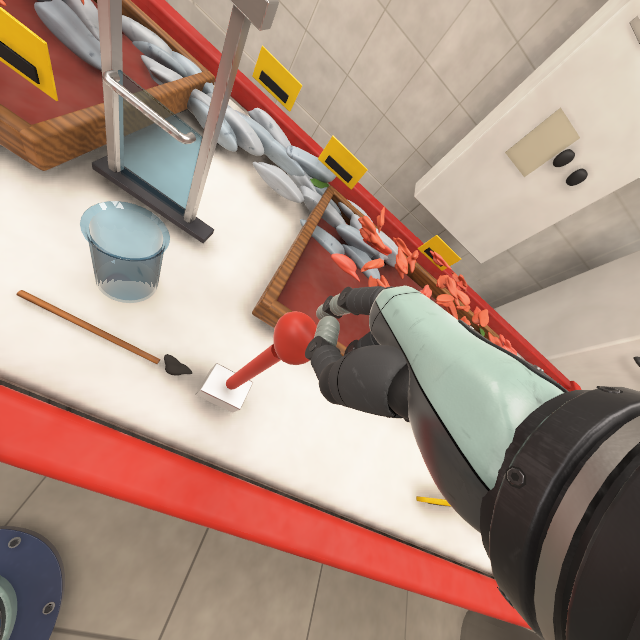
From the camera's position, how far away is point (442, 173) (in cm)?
146.7

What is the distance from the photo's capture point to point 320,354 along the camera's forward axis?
152 millimetres

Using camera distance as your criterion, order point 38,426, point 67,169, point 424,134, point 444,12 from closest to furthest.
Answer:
point 38,426 → point 67,169 → point 444,12 → point 424,134

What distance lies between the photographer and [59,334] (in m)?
0.37

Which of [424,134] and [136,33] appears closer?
[136,33]

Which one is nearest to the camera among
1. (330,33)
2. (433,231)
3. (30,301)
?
(30,301)

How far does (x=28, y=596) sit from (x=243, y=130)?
1447 millimetres

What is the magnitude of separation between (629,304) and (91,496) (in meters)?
2.71

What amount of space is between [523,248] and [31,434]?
8.563 feet

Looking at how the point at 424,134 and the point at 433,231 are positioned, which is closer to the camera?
the point at 424,134

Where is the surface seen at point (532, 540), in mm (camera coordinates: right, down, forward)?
(40, 41, 49)

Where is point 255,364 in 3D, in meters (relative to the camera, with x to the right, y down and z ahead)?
(-0.076, 0.053, 0.305)

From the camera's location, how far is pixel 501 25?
1229 mm

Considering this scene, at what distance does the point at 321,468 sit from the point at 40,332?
1.656 feet

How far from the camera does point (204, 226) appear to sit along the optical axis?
54.0 cm

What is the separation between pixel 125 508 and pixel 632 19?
2.58 meters

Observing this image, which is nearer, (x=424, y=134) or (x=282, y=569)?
(x=282, y=569)

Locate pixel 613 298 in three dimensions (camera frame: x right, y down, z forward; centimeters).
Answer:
(173.9, -12.7, 152.9)

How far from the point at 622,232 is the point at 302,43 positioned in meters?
2.35

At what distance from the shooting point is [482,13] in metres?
1.22

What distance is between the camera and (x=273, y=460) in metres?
0.47

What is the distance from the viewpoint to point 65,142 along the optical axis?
425 millimetres

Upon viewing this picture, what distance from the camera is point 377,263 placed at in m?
0.56
